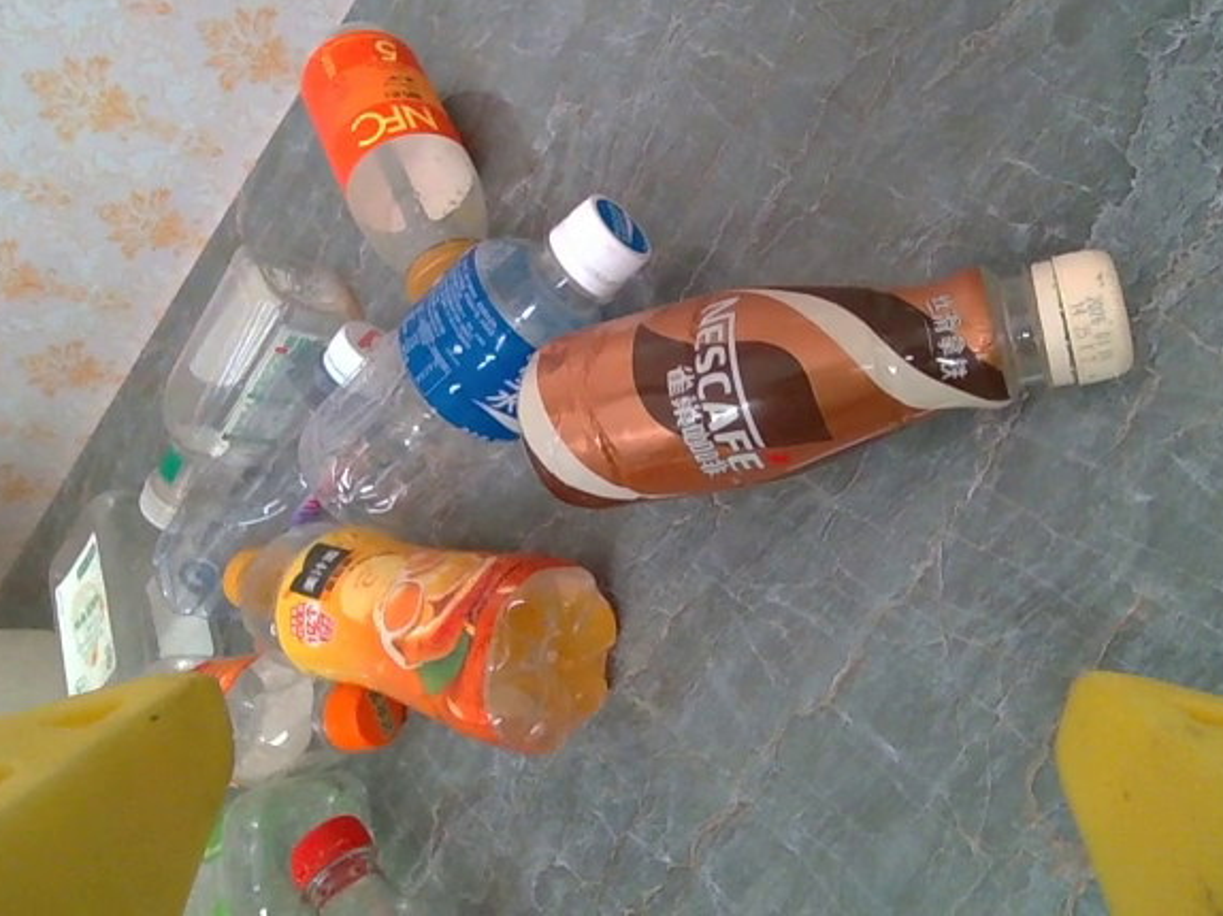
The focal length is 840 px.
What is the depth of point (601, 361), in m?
0.242
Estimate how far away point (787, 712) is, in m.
0.255
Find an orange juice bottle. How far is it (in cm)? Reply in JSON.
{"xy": [493, 644], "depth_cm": 25.4}
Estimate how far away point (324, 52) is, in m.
0.378
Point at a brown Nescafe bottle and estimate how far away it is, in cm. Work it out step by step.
Location: (714, 393)
Edge pixels: (522, 430), (1125, 310)
Span in the image = √((1125 − 522)² + (430 − 310)²) = 615 px
Real span ≈ 16.2 cm
Depth = focal length × real span ÷ span in the image = 840 × 16.2 ÷ 615 = 22.1 cm
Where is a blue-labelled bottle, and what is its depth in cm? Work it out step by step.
Location: (422, 424)
Edge pixels: (334, 515), (622, 206)
Span in the image = √((622 − 334)² + (515 − 206)²) = 422 px
Real span ≈ 16.3 cm
Depth = focal length × real span ÷ span in the image = 840 × 16.3 ÷ 422 = 32.4 cm
